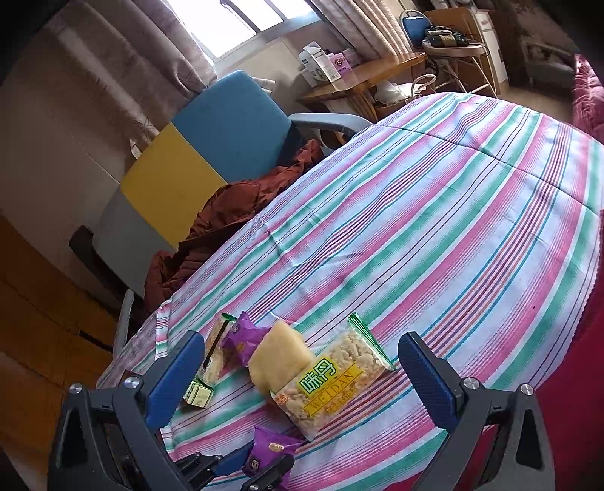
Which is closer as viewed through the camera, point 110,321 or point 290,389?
point 290,389

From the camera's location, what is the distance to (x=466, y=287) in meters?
0.17

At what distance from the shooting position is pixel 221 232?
53.8 cm

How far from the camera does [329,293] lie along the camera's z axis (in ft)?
0.87

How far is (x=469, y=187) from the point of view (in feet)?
0.73

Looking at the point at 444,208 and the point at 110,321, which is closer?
the point at 444,208

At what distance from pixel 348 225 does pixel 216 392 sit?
0.954 feet

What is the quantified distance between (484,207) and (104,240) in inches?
53.80

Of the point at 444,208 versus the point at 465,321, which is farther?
the point at 444,208

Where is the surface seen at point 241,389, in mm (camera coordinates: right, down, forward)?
(-73, 153, 248)

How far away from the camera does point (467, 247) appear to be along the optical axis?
0.627ft

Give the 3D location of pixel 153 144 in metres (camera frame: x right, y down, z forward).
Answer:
(-0.635, -0.515, 0.752)

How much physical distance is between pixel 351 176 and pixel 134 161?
1.19 m

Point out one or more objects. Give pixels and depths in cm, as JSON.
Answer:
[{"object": "wooden side table", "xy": [362, 83], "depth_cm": 63.5}, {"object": "rust-red jacket", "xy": [242, 212], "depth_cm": 56.3}]

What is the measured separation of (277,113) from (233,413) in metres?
1.00

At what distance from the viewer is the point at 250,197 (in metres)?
0.57

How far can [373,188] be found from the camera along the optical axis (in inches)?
12.75

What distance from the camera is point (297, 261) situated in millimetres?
325
